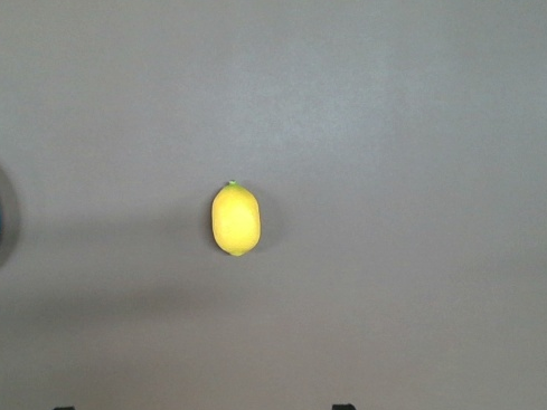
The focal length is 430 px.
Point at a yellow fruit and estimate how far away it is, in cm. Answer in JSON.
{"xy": [235, 207], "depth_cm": 51.8}
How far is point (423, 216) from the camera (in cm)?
57.7
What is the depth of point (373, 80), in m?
0.542
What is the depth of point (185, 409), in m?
0.625
